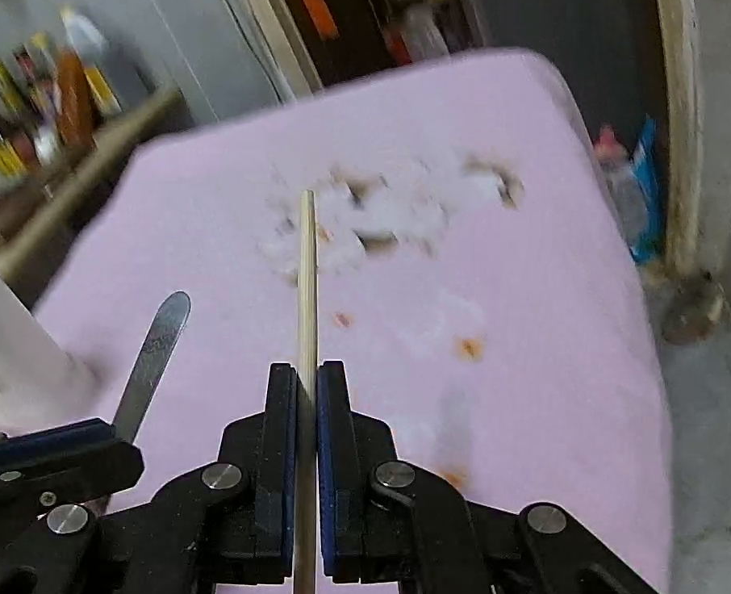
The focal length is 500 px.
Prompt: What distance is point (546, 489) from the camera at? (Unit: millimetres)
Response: 163

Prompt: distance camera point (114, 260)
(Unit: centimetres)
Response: 40.9

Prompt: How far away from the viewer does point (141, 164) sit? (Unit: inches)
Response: 21.1

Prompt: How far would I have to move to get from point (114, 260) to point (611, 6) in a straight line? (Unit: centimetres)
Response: 117.1

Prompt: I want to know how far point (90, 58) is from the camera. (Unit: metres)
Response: 0.730

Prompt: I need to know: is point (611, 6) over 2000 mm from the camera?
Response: Nope.

